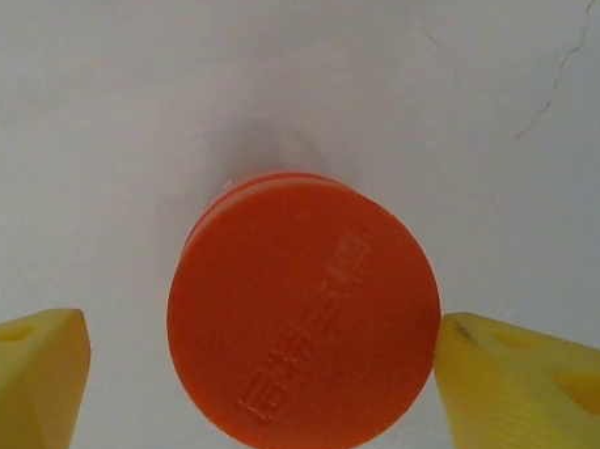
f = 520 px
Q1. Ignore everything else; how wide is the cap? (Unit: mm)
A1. 52 mm.

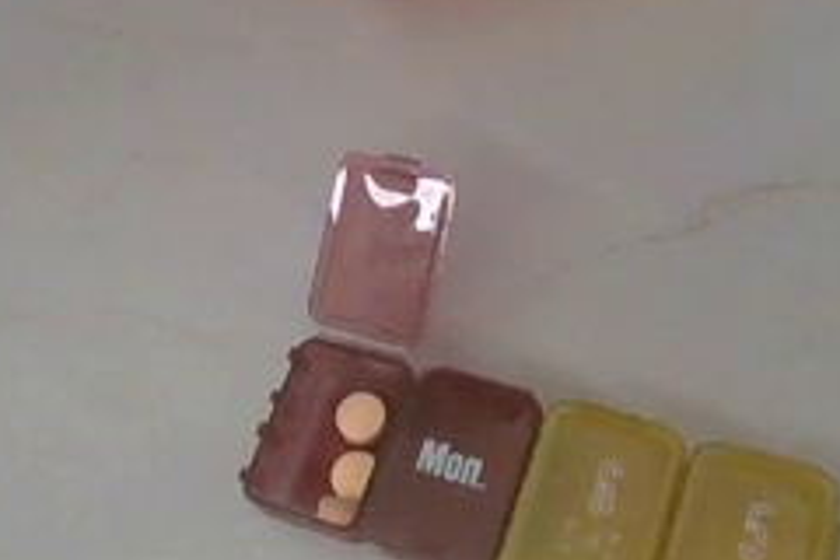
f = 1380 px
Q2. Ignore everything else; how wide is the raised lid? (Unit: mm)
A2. 26 mm.

